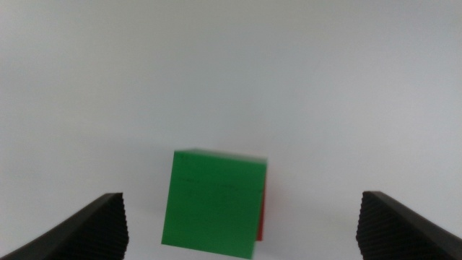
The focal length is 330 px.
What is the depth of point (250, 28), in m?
0.26
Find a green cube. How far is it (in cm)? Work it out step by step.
Position in the image: (217, 180)
Edge pixels: (168, 196), (260, 209)
Size in pixels = sqrt((260 - 168)^2 + (209 - 196)^2) = 93 px
True size ≈ 4.6 cm
Depth = focal length * true size / size in pixels = 330 * 4.6 / 93 = 16.3 cm
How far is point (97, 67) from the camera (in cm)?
26.8
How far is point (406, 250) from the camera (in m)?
0.09
